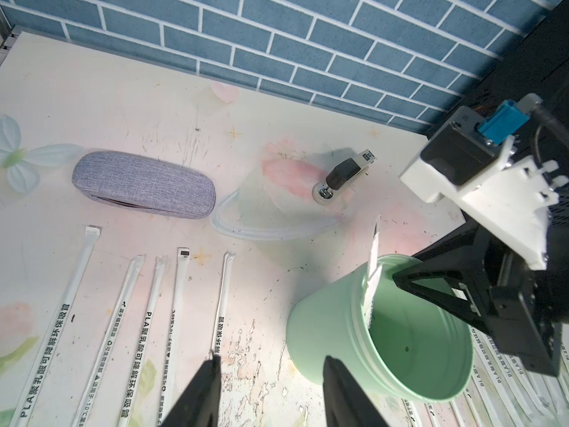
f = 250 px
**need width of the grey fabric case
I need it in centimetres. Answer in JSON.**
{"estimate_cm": 6.4}

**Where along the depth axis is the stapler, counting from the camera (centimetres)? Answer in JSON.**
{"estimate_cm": 38.0}

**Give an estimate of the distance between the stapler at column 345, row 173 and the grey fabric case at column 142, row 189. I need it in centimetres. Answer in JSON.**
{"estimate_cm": 28.5}

